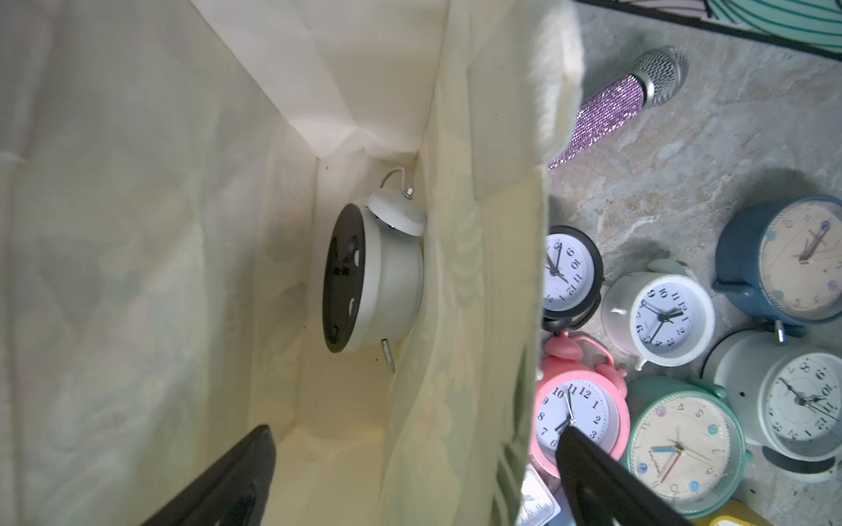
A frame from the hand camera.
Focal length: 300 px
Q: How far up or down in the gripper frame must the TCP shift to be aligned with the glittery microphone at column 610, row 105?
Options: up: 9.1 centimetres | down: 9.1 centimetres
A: up: 9.1 centimetres
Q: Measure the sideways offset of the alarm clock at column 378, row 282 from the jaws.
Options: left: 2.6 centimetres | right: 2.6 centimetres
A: left: 2.6 centimetres
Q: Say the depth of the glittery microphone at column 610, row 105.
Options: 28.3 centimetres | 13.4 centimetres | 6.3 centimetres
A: 28.3 centimetres
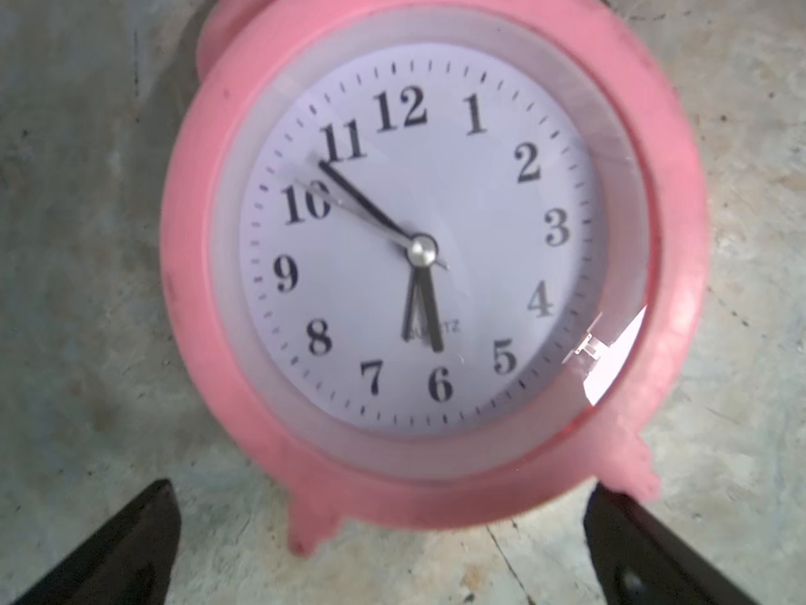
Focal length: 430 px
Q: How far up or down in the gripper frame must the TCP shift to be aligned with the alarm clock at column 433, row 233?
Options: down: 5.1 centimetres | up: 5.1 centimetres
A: up: 5.1 centimetres
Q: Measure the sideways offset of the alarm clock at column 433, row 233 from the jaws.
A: right: 1.1 centimetres
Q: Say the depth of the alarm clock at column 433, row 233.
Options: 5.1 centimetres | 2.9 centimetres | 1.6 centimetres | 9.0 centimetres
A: 9.0 centimetres
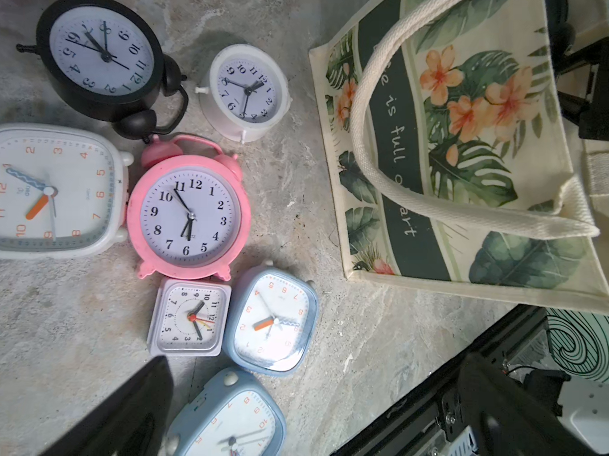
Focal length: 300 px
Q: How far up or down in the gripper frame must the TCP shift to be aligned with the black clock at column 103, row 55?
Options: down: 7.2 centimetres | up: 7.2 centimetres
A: up: 7.2 centimetres
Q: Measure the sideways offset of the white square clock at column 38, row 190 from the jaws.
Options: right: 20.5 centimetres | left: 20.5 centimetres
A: left: 20.5 centimetres
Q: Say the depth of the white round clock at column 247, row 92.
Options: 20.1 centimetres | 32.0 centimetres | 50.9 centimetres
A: 32.0 centimetres
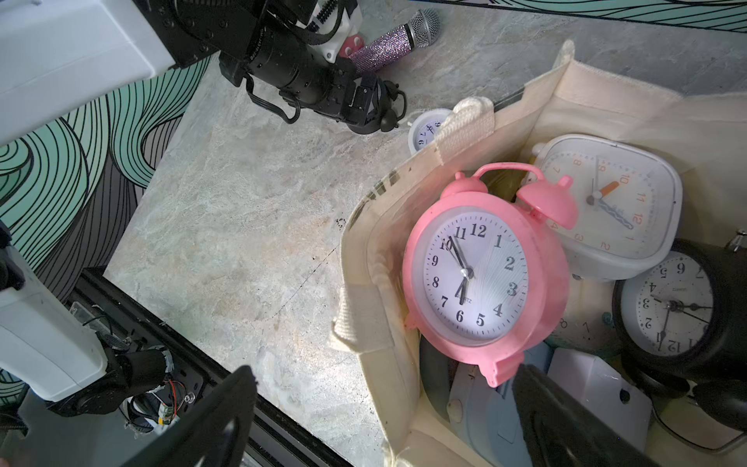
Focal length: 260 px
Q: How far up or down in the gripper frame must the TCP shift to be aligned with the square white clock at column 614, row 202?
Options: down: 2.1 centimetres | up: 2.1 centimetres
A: up: 2.1 centimetres
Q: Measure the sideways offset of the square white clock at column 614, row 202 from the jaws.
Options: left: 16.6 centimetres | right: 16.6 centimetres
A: right: 16.6 centimetres
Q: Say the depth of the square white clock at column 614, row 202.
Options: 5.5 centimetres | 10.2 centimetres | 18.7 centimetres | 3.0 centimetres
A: 18.7 centimetres
